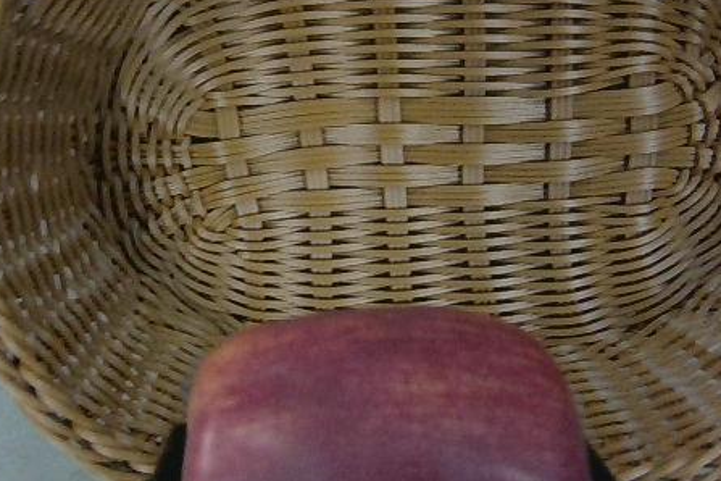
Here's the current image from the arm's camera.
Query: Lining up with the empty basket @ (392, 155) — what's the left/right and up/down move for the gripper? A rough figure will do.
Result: 0.02 m right and 0.05 m up
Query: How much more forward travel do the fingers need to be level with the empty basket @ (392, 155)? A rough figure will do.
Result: 0.14 m
